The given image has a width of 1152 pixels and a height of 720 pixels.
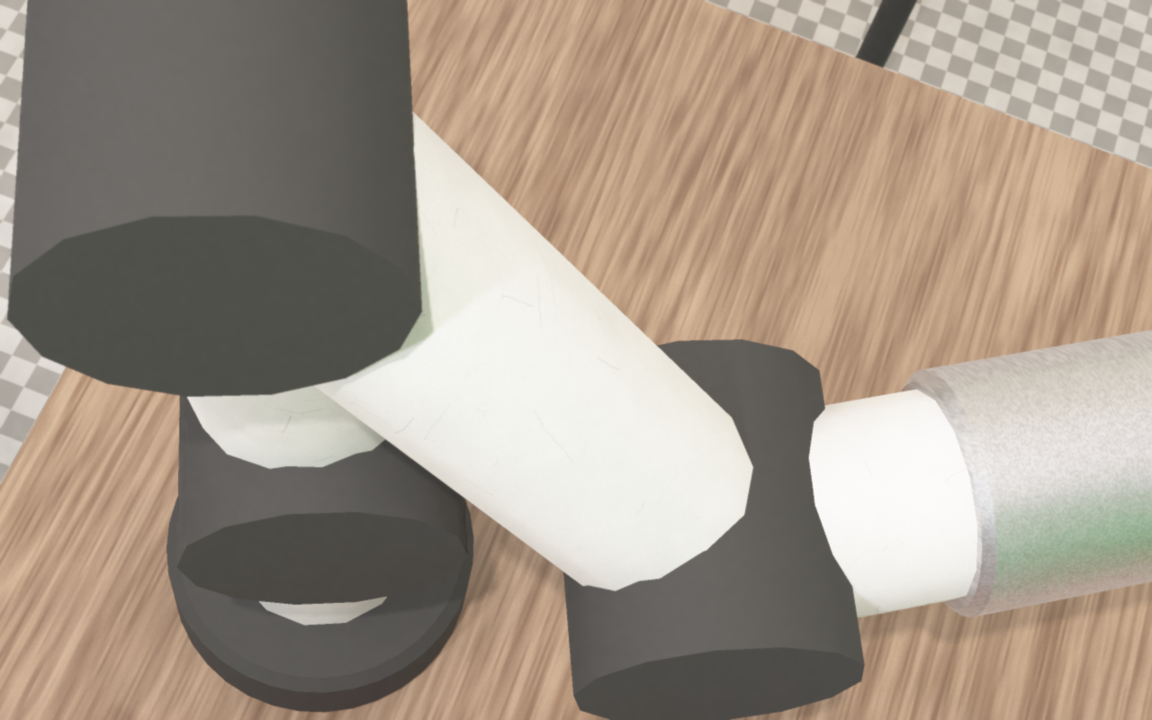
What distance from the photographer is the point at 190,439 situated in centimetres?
47.5

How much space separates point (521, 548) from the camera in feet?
2.102

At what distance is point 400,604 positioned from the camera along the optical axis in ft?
1.934

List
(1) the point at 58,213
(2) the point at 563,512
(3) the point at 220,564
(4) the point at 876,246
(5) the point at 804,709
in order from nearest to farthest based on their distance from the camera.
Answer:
1. (1) the point at 58,213
2. (2) the point at 563,512
3. (3) the point at 220,564
4. (5) the point at 804,709
5. (4) the point at 876,246

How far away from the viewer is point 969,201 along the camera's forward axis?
0.733 m

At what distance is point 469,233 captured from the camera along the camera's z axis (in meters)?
0.375

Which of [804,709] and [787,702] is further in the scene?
[804,709]

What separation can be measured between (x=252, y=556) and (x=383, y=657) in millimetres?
118

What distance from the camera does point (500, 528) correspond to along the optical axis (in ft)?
2.109

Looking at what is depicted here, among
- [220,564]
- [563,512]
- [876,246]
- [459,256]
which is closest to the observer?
[459,256]

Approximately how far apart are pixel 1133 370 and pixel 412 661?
0.835 ft

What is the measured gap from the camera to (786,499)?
460 mm

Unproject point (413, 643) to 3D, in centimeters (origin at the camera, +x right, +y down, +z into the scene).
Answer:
(-5.5, 9.6, 58.4)

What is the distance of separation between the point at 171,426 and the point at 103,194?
0.343 m

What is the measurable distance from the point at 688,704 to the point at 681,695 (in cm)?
1.2

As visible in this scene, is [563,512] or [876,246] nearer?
[563,512]

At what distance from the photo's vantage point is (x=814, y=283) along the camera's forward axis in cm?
70.6

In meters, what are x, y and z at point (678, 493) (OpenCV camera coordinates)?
(0.026, 0.034, 0.435)

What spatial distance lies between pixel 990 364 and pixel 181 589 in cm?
27.8

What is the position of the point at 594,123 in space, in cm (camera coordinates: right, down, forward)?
(0.8, -9.9, 72.5)

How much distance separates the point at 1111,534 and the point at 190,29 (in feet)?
0.947

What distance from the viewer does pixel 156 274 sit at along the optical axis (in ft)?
1.066

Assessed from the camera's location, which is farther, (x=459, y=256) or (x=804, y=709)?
(x=804, y=709)
